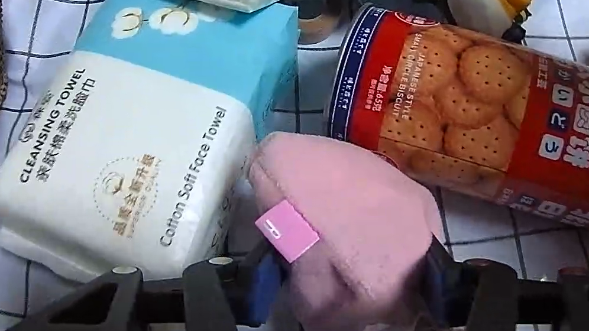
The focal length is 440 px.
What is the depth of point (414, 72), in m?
0.17
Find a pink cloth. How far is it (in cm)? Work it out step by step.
Position in the image: (374, 218)
Edge pixels: (322, 137), (388, 324)
Size in the image = sqrt((388 - 322)**2 + (324 - 137)**2) = 198 px
True size ~ 6.0 cm
Distance from the camera = focal length * true size / size in the image = 440 * 6.0 / 198 = 13.3 cm
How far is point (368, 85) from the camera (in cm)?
16.8
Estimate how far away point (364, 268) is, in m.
0.12
